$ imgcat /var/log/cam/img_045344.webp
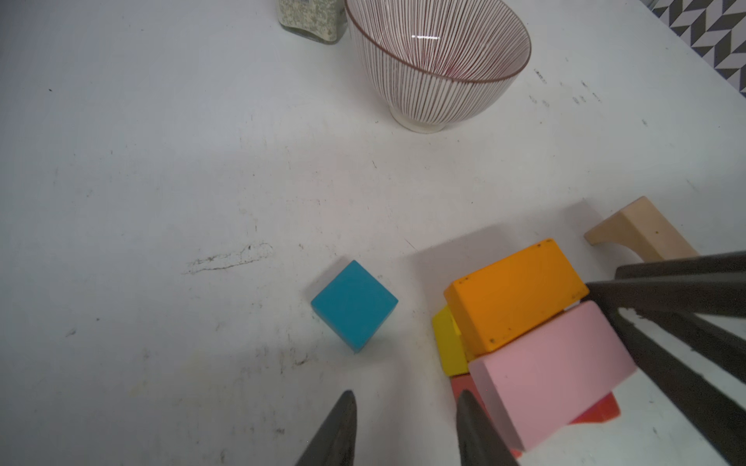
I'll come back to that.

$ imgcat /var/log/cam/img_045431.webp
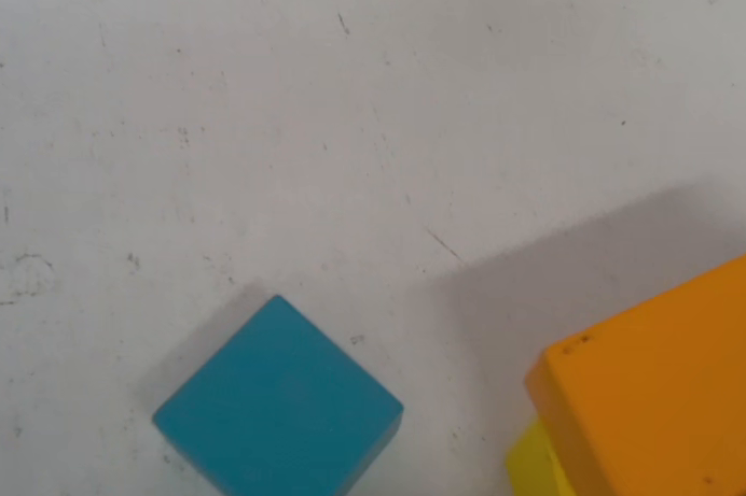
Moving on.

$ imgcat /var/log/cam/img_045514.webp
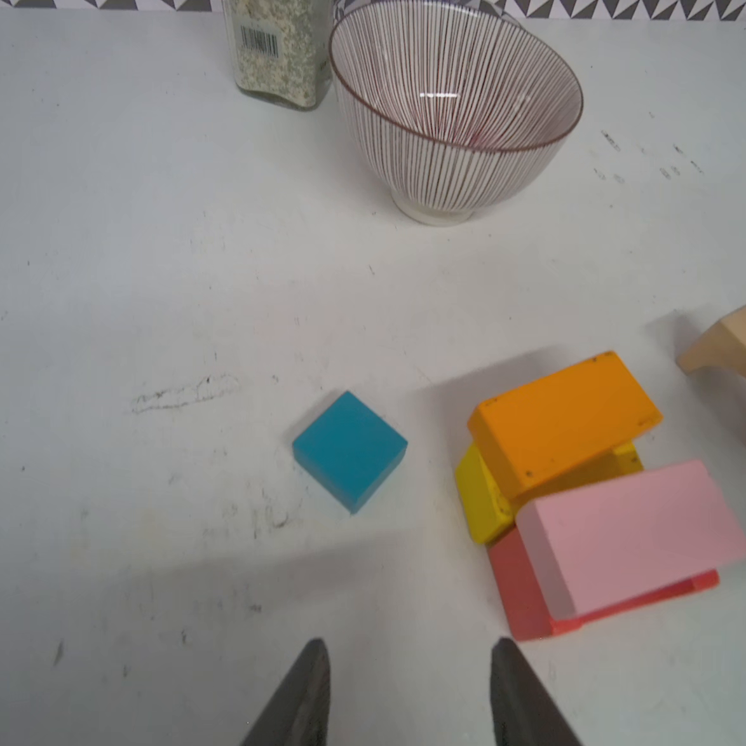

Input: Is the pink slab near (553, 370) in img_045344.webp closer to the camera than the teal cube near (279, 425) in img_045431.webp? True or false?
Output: true
